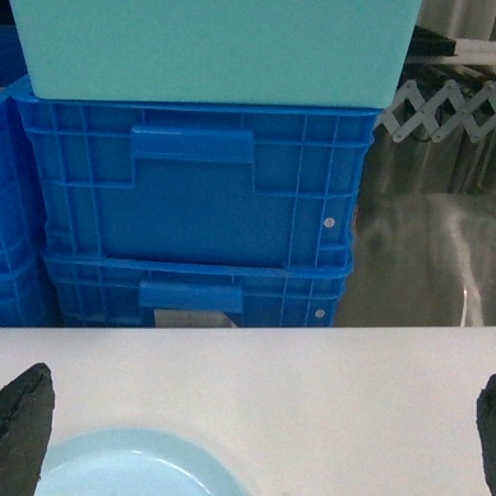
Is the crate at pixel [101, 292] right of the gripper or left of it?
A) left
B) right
A

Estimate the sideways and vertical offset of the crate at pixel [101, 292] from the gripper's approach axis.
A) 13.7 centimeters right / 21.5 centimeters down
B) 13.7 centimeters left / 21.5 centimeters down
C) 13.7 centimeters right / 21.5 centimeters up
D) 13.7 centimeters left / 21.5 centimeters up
B

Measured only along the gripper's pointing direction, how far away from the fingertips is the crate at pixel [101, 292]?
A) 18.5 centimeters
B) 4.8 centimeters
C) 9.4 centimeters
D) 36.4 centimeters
D

